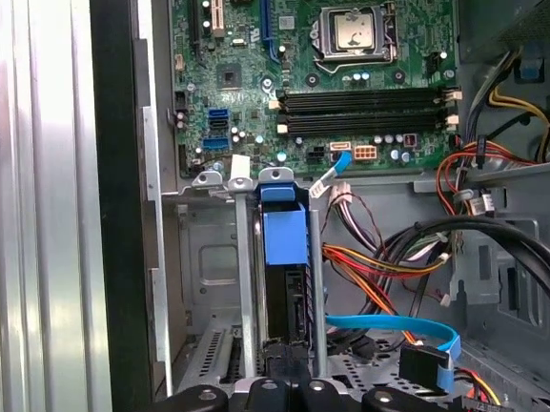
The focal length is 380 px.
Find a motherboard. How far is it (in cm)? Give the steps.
Pixel: (297, 73)
Endpoints: (173, 80), (455, 77)
Size in pixels = √((455 - 173)² + (80 - 77)²) = 282 px
Actual size ≈ 24.3 cm
Depth = focal length × actual size / size in pixels = 380 × 24.3 / 282 = 32.7 cm
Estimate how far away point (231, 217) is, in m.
0.339
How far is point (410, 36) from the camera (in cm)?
32.3
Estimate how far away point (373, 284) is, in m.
0.274
